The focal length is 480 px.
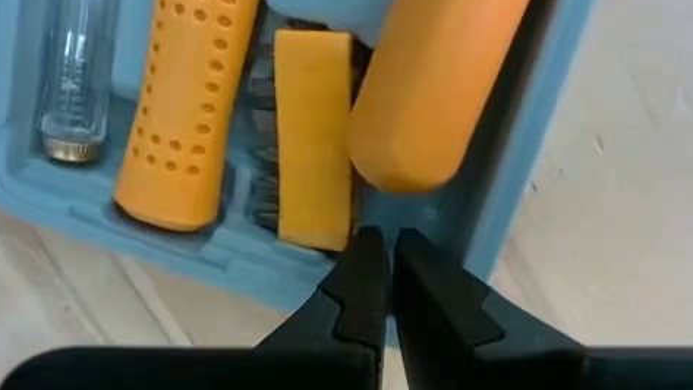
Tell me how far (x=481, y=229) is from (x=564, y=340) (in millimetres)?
39

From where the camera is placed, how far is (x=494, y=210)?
0.098m

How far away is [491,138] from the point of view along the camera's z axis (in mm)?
99

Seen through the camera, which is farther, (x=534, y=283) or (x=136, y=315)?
(x=136, y=315)

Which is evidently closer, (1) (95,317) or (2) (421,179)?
(2) (421,179)

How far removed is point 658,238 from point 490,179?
5.1cm

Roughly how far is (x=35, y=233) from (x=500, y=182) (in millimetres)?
136

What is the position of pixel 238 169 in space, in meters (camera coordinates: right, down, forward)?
(-0.026, -0.006, 0.116)

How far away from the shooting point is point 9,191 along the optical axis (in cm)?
11.6

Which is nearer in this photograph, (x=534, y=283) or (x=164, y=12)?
(x=164, y=12)

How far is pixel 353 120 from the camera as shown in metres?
0.093

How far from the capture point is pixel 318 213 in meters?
0.107

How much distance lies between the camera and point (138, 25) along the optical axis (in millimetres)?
114

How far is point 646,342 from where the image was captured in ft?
0.397

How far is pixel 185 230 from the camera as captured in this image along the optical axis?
11.3 cm

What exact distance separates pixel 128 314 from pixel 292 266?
6.8 centimetres

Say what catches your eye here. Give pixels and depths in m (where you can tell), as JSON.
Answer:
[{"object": "orange dotted handle", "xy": [189, 57], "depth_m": 0.100}, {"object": "fat orange handle", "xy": [459, 43], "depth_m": 0.082}, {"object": "clear tube", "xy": [81, 43]}, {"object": "small orange block", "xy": [311, 138], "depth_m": 0.102}]

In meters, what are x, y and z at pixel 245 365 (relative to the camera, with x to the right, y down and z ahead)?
(-0.008, 0.013, 0.037)
